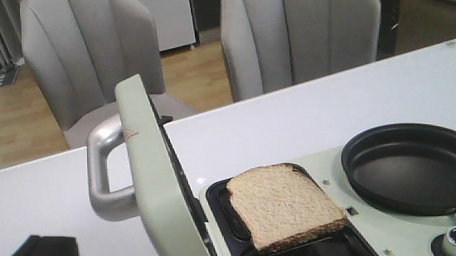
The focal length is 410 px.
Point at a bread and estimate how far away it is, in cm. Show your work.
Pixel: (283, 209)
Endpoints: (242, 218), (321, 190)
Span in the image = sqrt((321 - 242)^2 + (218 - 190)^2) = 84 px
Physical span ≈ 10.1 cm
Distance from the camera = focal length * physical span / span in the image = 410 * 10.1 / 84 = 49.3 cm
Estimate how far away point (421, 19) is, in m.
1.584
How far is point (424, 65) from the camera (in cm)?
83.0
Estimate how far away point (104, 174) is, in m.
0.332
